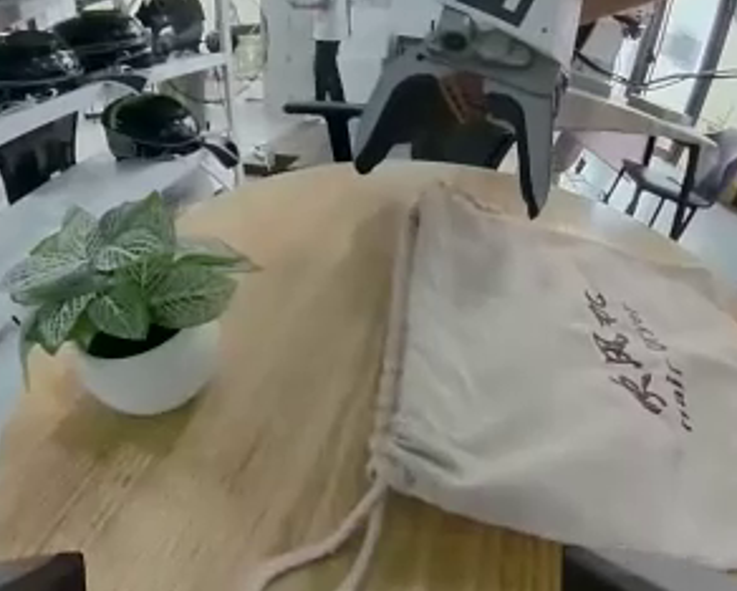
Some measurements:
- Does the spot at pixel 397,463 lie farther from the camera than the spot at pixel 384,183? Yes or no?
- No
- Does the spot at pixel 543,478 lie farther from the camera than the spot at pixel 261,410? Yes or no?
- No
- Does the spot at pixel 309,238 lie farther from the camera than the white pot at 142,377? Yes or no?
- Yes
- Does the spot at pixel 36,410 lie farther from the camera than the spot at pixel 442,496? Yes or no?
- Yes
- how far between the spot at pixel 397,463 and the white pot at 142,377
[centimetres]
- 9.8 cm
